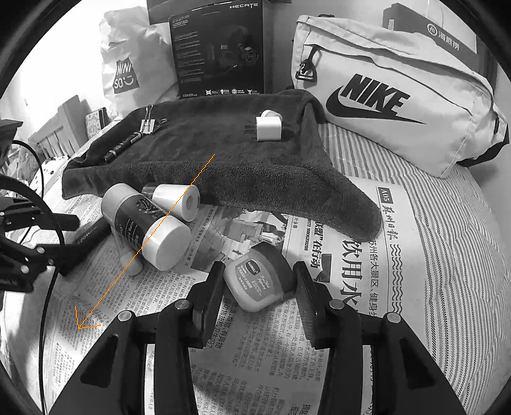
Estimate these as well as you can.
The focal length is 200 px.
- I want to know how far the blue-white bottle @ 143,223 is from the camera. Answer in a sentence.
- The depth is 10.9 cm.
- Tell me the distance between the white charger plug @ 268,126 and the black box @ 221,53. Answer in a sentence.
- It comes to 25.9 cm.
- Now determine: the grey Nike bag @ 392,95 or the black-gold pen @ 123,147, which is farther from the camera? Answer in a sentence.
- That's the black-gold pen.
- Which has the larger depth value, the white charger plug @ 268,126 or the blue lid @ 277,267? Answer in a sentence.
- The white charger plug is more distant.
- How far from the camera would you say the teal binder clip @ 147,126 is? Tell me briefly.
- 26.8 cm or so.
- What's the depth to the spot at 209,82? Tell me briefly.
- Around 35.0 cm.
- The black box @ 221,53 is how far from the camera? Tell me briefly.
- Around 29.1 cm.
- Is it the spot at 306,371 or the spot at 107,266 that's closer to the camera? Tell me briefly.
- Closer: the spot at 306,371
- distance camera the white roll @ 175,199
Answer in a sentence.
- I'd estimate 13.6 cm.
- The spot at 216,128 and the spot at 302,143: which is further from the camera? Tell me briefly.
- Farther: the spot at 216,128
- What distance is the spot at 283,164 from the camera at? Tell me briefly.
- Roughly 19.0 cm from the viewpoint.
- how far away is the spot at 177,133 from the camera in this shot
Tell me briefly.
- Close to 25.7 cm.
